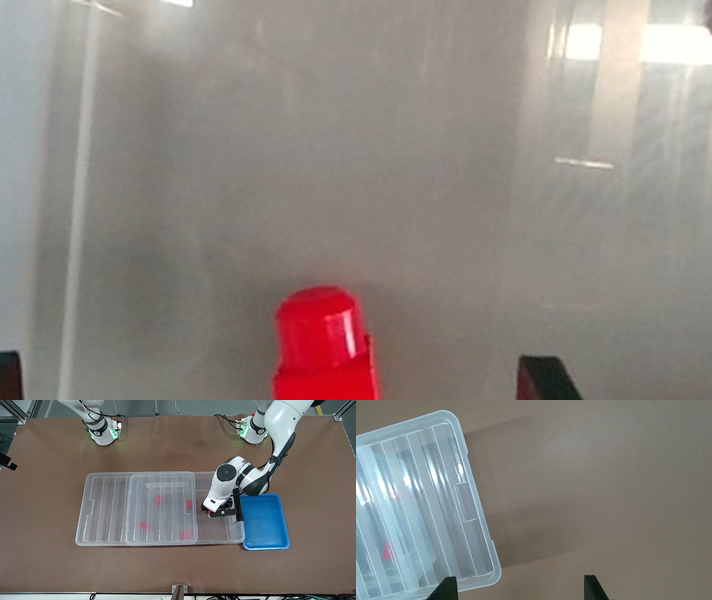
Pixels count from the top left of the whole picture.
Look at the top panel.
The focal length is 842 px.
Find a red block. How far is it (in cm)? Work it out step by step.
Location: (330, 394)
Edge pixels: (273, 397), (378, 382)
Span in the image = sqrt((378 - 273)**2 + (397 - 382)**2) = 106 px
Physical span ~ 3.2 cm
Depth = focal length * physical span / span in the image = 842 * 3.2 / 106 = 25.4 cm
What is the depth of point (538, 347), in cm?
28.2
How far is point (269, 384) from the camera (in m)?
0.287
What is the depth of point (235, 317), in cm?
28.7
